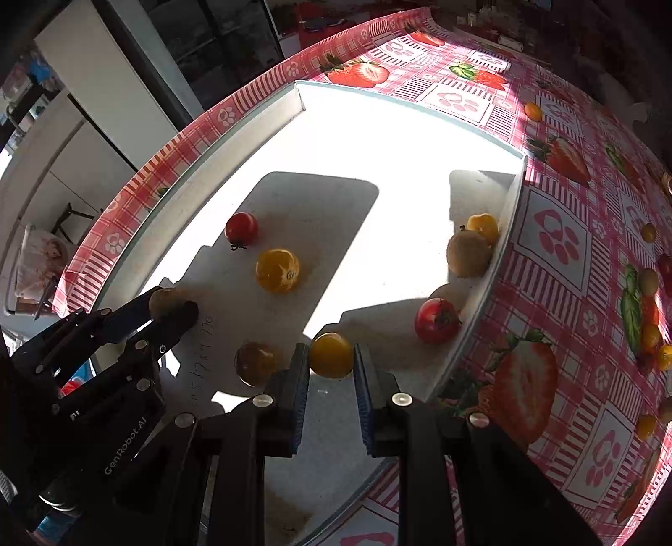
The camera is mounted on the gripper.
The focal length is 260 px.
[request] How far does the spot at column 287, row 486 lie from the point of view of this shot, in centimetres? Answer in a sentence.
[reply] The distance between the camera and the spot at column 287, row 486 comes out to 10.8cm.
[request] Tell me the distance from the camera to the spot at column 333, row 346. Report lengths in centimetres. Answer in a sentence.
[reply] From where the picture was taken, the spot at column 333, row 346 is about 11.3cm away.
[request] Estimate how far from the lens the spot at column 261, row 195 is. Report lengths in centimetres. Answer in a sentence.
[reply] In camera coordinates, the spot at column 261, row 195 has a depth of 17.7cm.
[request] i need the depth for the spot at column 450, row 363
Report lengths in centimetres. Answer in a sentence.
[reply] Looking through the camera, the spot at column 450, row 363 is about 9.3cm away.
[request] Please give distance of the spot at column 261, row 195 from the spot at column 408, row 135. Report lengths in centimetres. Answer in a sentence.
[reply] The spot at column 261, row 195 and the spot at column 408, row 135 sit about 12.4cm from each other.
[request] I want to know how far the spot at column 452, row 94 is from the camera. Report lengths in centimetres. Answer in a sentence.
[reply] Seen from the camera, the spot at column 452, row 94 lies at a depth of 20.3cm.
